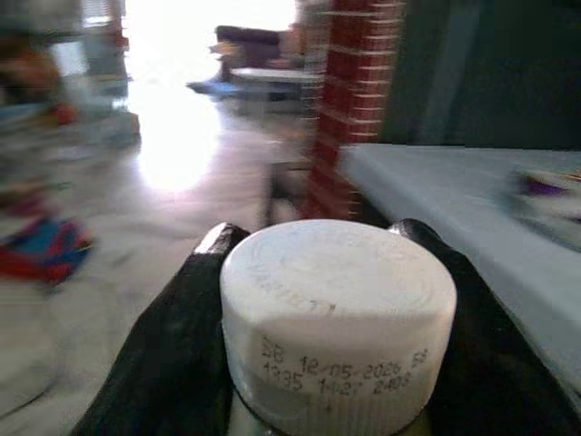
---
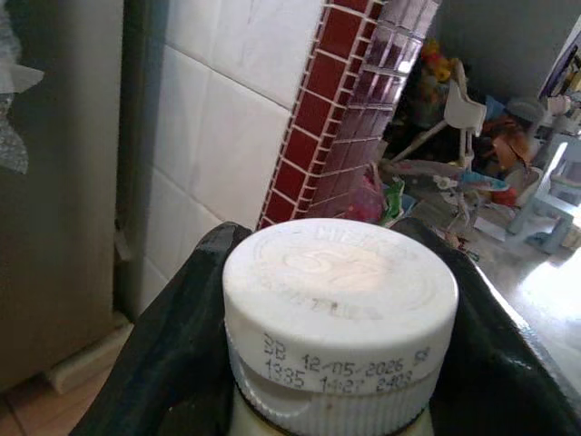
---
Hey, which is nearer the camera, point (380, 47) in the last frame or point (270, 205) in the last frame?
Should be point (380, 47) in the last frame.
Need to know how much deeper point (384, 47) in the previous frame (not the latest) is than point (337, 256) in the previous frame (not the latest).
44.0 cm farther.
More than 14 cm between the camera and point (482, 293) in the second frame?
No
